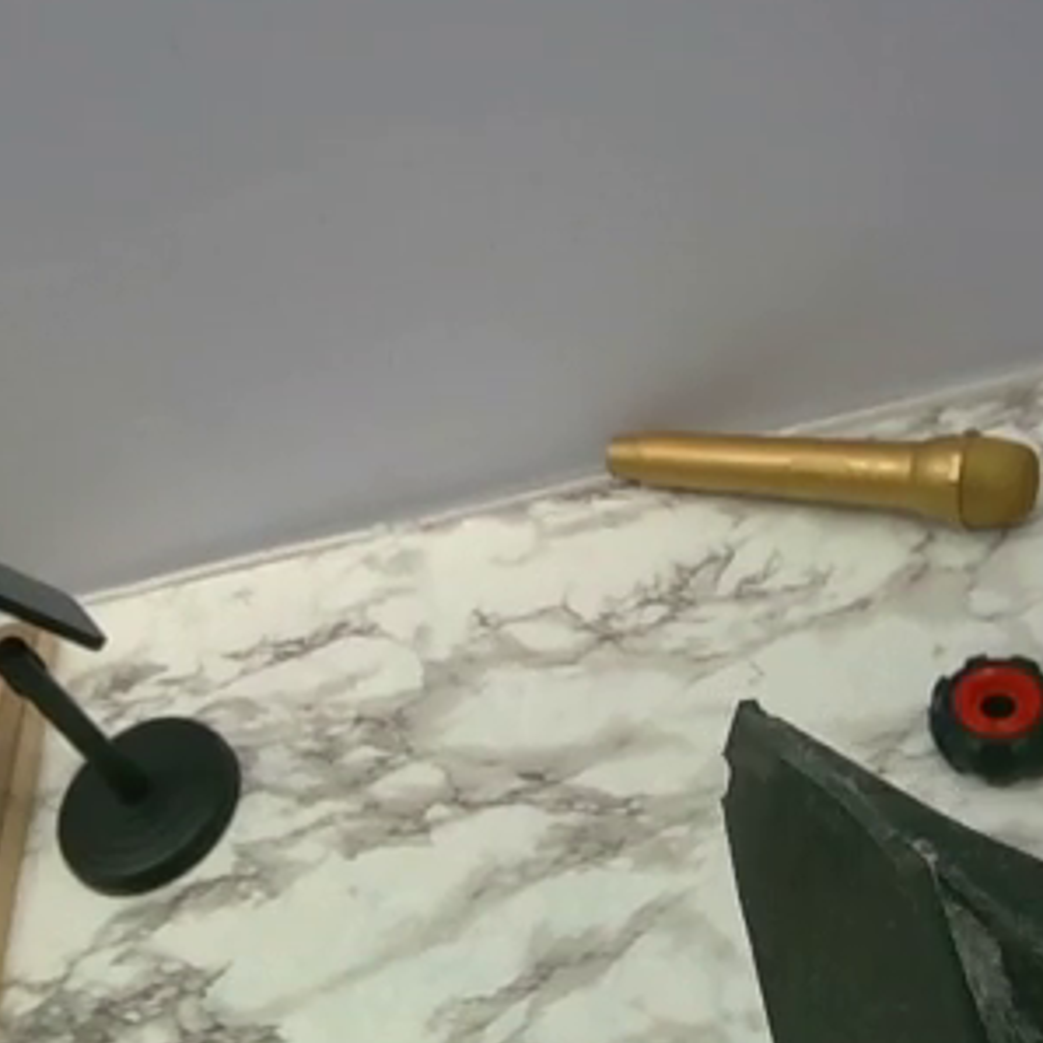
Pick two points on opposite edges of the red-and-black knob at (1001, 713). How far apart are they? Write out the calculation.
Physical size ≈ 5.4 cm
Opposite edges: (1001, 659), (1001, 782)
Size in pixels = 782 - 659 = 123 px
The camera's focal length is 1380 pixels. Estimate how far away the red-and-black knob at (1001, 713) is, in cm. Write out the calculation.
Depth = focal length × physical size / size in pixels = 1380 × 5.4 / 123 = 60.6 cm
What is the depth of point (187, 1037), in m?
0.682
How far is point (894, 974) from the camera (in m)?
0.098
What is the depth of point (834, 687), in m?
0.672
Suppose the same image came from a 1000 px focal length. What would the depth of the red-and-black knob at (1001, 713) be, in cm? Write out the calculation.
Depth = focal length × physical size / size in pixels = 1000 × 5.4 / 123 = 43.9 cm
